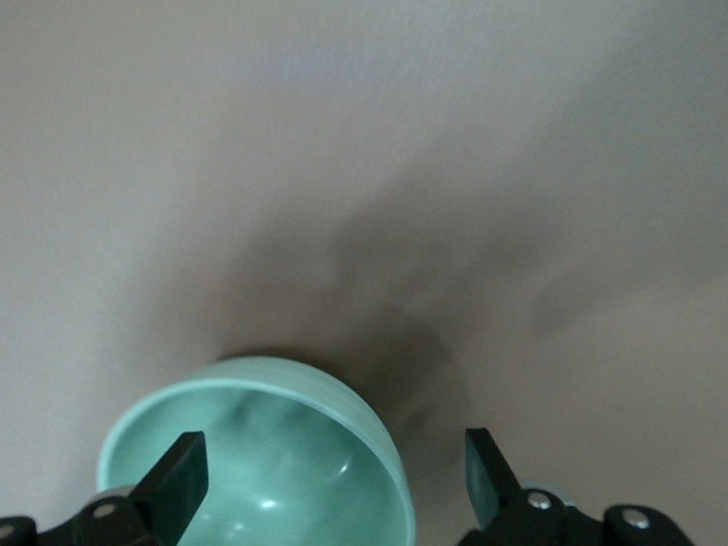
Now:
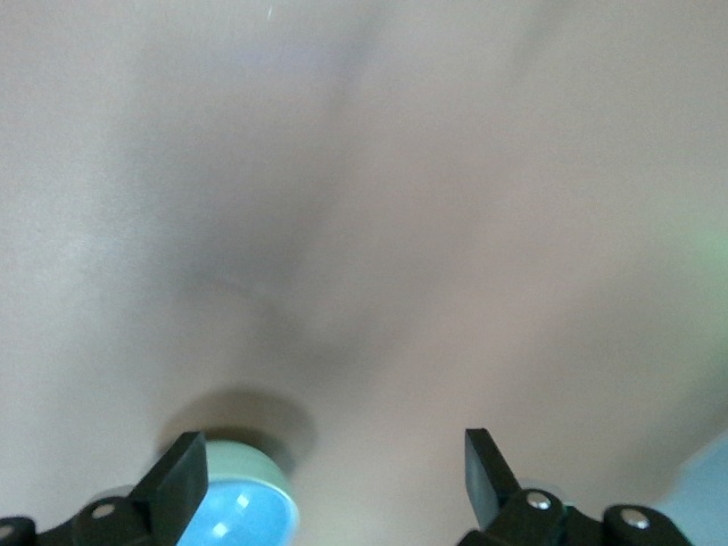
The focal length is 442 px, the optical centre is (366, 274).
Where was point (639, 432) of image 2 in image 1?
out of view
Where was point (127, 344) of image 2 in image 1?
[241, 134]
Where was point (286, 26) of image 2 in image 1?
out of view
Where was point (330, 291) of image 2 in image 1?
[605, 125]
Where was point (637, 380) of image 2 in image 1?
out of view
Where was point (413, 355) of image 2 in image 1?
[706, 330]
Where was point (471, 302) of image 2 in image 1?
out of view
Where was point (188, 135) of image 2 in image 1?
out of view
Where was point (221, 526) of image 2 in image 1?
out of view
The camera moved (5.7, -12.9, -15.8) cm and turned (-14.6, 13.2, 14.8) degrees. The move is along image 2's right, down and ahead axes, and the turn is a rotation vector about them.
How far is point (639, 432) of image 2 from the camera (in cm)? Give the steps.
In image 1: out of view, so can't triangulate
Estimated depth: about 53.0 cm
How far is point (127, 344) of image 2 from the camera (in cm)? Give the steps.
In image 1: (241, 134)
Lens distortion: small
Without the rotation = (241, 134) rotated by (14.6, -13.2, -14.8) degrees = (39, 34)
Parallax in y = 34 - 344 = -310 px
Pixels from centre = 34 - 274 = -240 px
Depth = (focal length * move down - pixels from centre * move ahead) / parallax = (442 * (-12.9) - (-240) * (-15.8)) / (-310) = (-5701.8 - 3792) / (-310) = -9493.8 / (-310) = 30.6 cm
